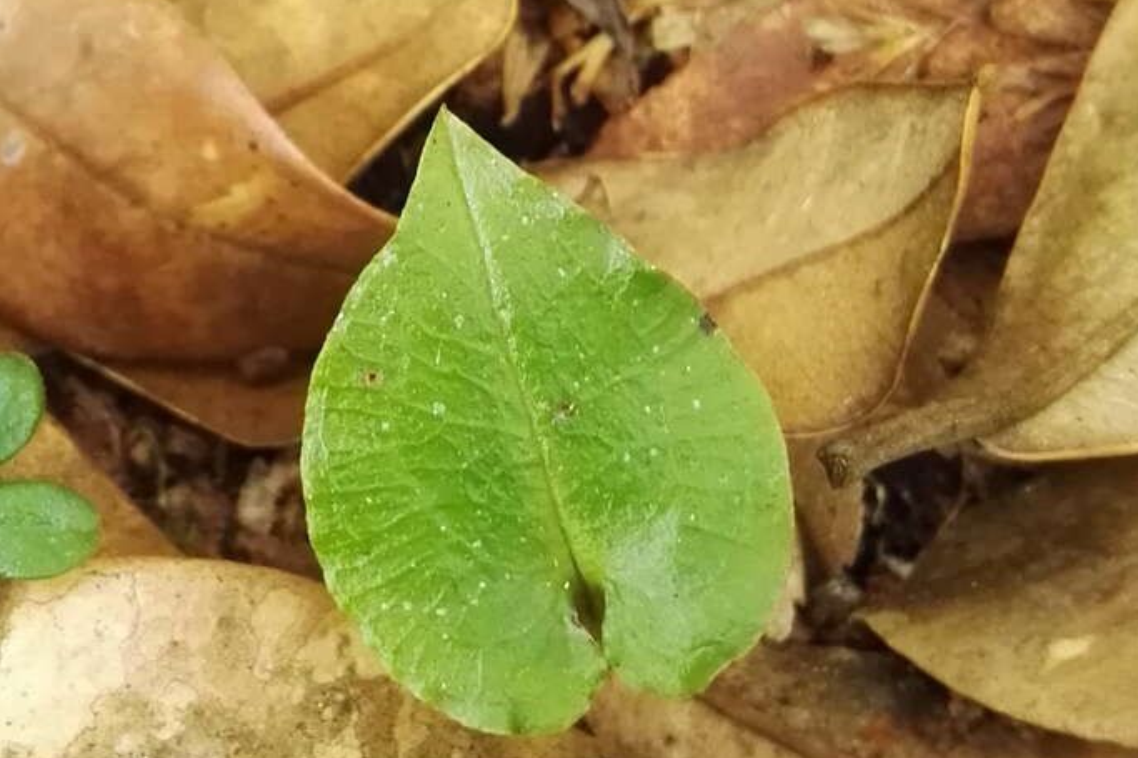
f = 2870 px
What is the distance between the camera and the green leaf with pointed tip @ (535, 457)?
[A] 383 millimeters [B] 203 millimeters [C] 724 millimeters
B
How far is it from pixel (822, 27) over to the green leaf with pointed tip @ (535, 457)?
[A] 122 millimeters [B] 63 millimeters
B
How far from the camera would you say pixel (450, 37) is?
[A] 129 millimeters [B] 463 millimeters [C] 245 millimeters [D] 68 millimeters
C
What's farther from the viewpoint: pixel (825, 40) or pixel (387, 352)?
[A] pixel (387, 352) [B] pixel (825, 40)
B
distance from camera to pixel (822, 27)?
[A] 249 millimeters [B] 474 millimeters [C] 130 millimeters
A
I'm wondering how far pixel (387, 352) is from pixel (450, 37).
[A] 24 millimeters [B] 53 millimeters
B
